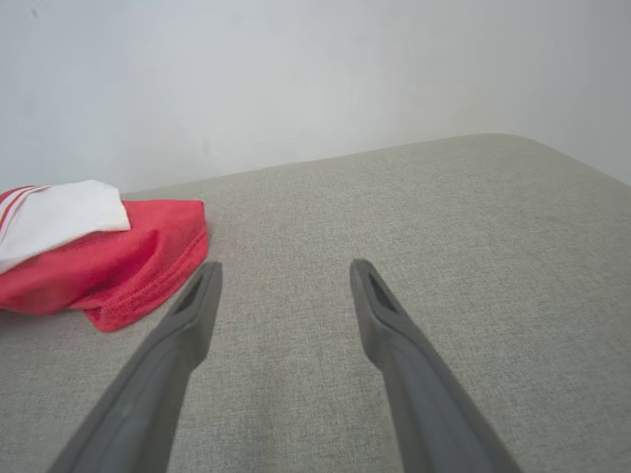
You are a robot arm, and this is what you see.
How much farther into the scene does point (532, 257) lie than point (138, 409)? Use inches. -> 6.3
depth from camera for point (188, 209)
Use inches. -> 10.1
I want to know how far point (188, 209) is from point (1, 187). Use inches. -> 22.9
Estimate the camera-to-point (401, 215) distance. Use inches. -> 10.9
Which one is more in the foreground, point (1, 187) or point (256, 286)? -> point (256, 286)
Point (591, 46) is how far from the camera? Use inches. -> 20.9
